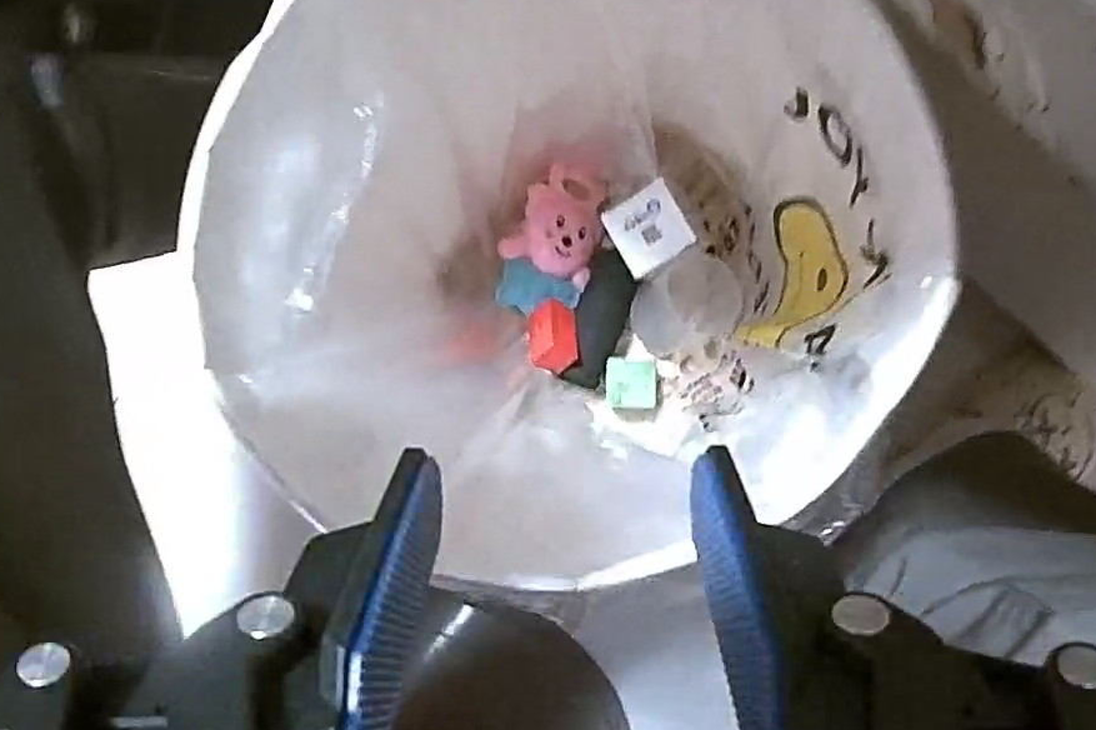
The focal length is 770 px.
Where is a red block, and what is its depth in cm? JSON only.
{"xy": [550, 338], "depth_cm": 45.4}
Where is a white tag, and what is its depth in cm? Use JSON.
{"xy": [647, 225], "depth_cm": 43.9}
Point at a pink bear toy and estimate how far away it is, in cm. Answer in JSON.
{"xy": [556, 233], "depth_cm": 47.2}
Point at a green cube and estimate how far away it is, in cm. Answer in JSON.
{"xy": [631, 385], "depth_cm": 44.9}
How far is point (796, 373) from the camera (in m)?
0.28
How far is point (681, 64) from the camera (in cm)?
33.2
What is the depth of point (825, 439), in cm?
21.5
